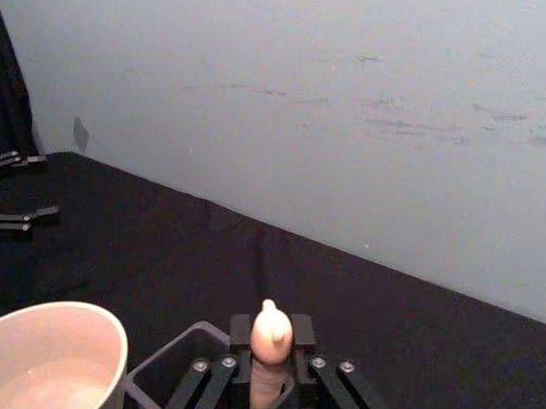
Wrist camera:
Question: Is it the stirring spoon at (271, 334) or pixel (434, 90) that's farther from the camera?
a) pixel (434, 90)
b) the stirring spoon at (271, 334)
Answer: a)

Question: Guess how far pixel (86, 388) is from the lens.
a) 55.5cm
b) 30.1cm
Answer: b)

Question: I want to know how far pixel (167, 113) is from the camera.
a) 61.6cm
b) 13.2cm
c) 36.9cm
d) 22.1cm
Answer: a)

